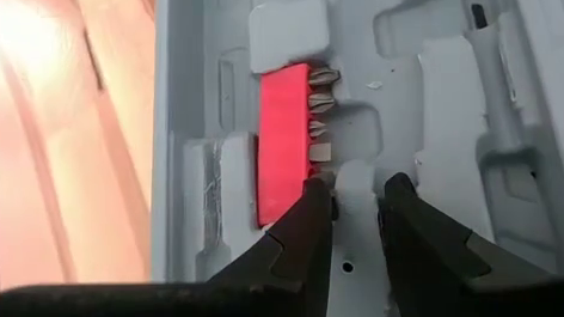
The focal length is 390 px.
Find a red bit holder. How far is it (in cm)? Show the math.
Location: (284, 169)
Edge pixels: (259, 144), (310, 144)
Size in pixels = 310 - 259 = 51 px
True size ~ 1.6 cm
Depth = focal length * true size / size in pixels = 390 * 1.6 / 51 = 12.2 cm
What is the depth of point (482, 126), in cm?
10.4
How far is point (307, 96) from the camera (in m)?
0.120
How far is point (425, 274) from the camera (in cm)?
7.5
